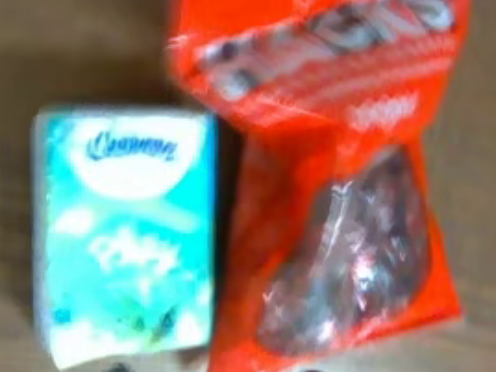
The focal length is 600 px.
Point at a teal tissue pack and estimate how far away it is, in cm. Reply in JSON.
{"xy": [121, 156], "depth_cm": 17.7}
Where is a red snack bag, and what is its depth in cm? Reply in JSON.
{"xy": [319, 32], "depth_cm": 18.0}
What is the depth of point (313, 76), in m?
0.171
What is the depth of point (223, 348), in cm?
20.6
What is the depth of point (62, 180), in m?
0.171
